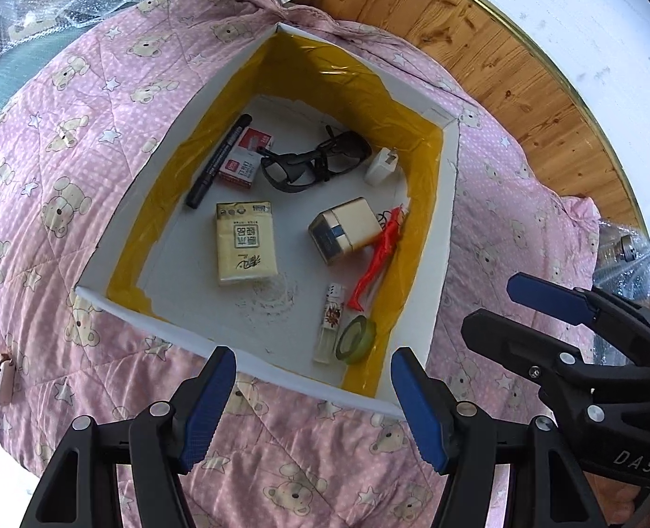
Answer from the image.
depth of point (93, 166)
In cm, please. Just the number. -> 23.1
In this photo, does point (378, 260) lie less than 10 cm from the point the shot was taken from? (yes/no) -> no
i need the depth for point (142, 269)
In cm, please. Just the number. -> 21.8
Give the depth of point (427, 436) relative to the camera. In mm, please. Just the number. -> 72
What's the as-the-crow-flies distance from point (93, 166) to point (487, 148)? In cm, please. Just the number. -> 62.9
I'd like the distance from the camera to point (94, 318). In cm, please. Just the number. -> 20.5
